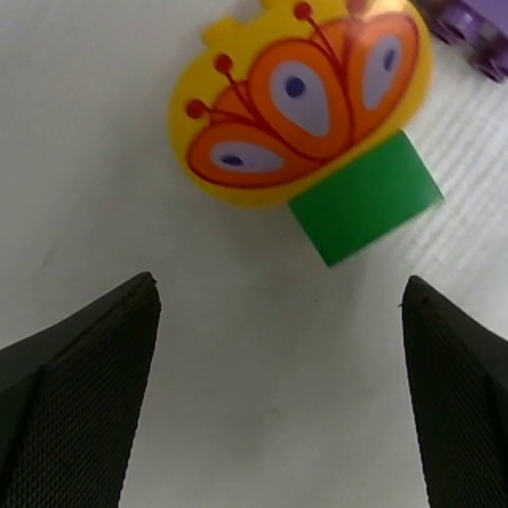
Input: Is the green lego brick at (385, 187) sitting left or right of the fingertips?
Output: right
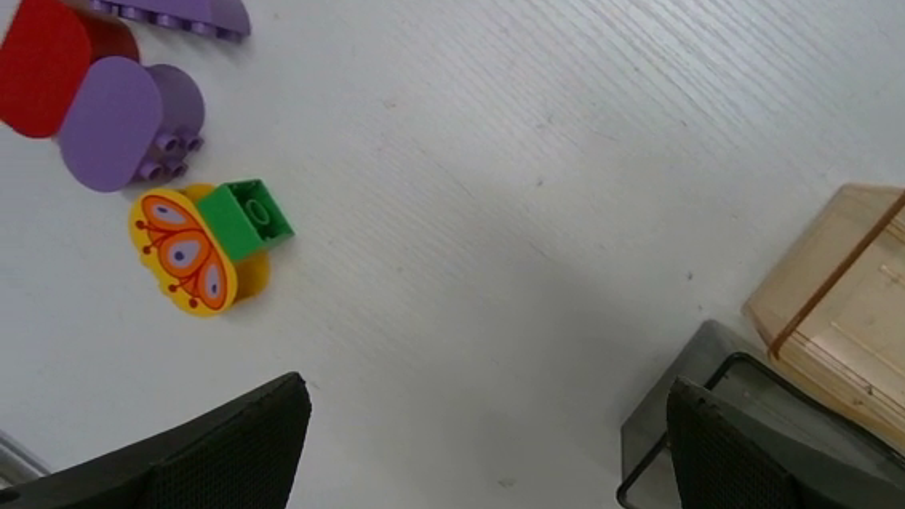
Input: Is the green block at (243, 215) sitting left or right of the fingertips?
Output: left
